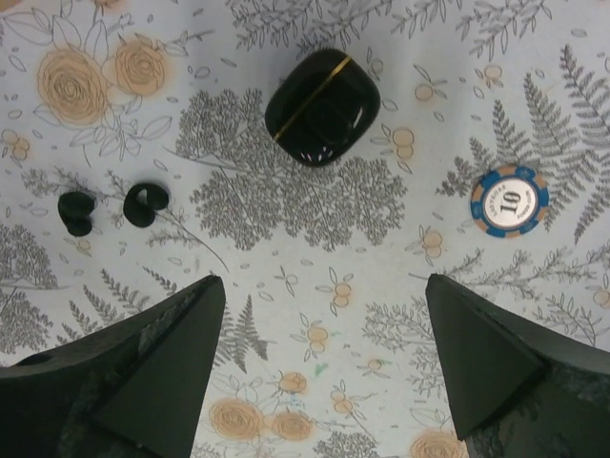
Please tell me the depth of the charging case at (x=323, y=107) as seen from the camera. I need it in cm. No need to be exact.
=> 19
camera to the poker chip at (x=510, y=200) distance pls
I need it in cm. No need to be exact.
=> 21
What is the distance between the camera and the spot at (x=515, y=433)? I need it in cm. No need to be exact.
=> 8
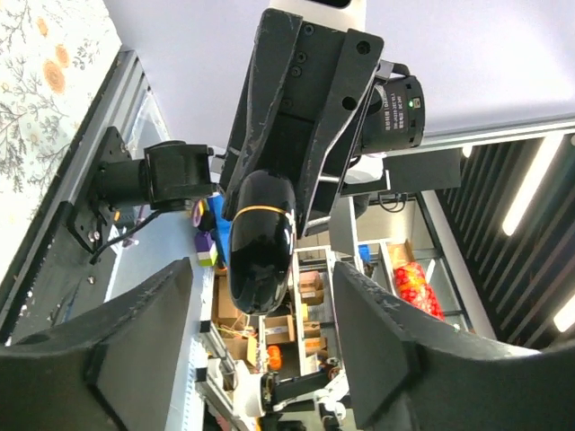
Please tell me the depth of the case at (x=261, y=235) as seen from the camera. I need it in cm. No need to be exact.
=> 12
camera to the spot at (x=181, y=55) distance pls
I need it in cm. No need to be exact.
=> 70
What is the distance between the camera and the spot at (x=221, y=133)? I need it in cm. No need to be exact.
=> 84
